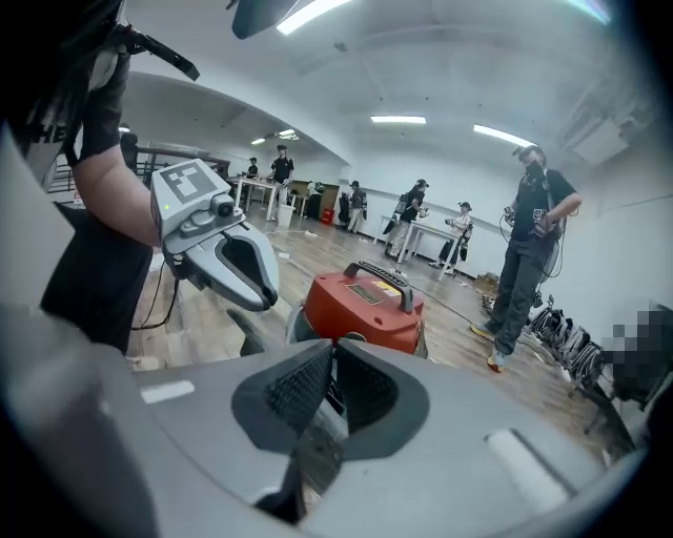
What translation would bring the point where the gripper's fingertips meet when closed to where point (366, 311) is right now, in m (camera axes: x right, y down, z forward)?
(0.051, 0.016, 0.114)

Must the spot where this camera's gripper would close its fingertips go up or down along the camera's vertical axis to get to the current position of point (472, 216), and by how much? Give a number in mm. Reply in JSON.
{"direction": "up", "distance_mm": 1212}

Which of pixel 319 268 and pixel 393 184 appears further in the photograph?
pixel 393 184

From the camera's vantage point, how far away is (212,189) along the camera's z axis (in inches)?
6.29

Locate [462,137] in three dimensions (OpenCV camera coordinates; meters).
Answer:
(3.164, -3.177, 2.706)

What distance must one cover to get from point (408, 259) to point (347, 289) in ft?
10.576

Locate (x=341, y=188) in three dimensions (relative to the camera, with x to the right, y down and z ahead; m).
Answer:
(0.179, -2.614, 5.241)

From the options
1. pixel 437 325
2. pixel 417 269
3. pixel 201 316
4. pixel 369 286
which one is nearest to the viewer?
pixel 369 286

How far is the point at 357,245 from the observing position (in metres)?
3.209

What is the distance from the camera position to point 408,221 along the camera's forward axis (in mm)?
2621

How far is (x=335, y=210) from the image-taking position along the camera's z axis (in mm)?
5474

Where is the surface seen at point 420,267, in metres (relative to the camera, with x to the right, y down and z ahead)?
(1.609, 0.077, 2.838)

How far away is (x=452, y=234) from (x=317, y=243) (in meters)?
2.097

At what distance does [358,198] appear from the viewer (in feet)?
15.136

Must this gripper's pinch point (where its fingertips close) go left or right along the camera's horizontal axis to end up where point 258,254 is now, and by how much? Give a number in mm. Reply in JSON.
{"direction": "left", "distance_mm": 93}

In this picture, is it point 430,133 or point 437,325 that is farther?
point 430,133

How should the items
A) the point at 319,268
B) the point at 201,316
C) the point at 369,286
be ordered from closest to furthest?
the point at 369,286 < the point at 201,316 < the point at 319,268

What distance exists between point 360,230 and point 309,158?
355.2cm

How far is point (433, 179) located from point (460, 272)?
2.590 metres

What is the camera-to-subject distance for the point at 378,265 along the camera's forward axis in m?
2.196

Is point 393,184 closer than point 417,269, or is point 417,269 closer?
point 417,269

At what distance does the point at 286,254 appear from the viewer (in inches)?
63.18

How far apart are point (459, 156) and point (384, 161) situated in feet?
7.038

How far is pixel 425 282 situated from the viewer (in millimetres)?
2013

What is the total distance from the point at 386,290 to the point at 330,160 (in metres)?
6.117

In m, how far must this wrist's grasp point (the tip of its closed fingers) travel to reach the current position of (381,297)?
0.190

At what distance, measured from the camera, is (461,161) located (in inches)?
119.52
